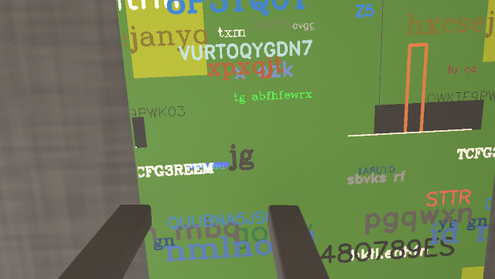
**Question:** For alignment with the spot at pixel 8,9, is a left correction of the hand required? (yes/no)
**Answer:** yes

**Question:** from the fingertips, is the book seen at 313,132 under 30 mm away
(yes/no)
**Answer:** no

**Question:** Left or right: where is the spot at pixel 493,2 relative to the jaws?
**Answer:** Right, no doubt.

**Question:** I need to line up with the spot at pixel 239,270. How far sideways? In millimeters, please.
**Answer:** About 11 mm to the right, I think.

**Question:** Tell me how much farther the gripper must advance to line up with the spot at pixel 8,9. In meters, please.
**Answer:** That'd be 0.020 m.

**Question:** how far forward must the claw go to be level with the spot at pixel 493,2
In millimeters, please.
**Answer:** Estimated 11 mm.

